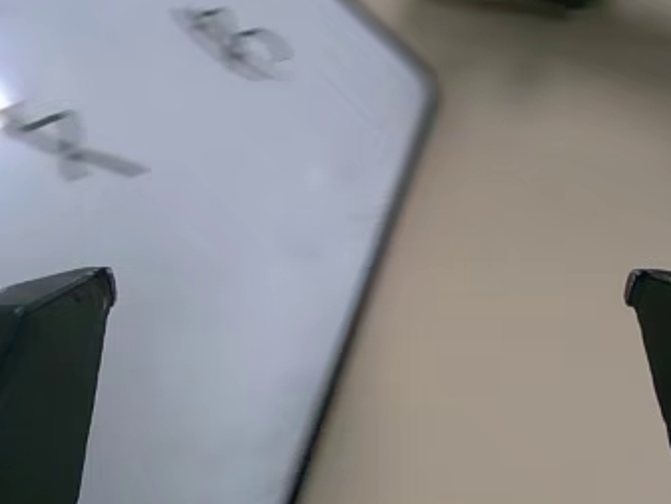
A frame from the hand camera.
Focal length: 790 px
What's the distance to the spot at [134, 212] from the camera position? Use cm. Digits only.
21.0
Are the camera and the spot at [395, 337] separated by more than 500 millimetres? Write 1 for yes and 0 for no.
0
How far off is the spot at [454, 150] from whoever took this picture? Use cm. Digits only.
31.3
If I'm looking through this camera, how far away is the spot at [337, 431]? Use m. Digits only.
0.227
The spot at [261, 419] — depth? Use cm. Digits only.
21.5
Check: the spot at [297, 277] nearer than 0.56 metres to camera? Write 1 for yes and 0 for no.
1
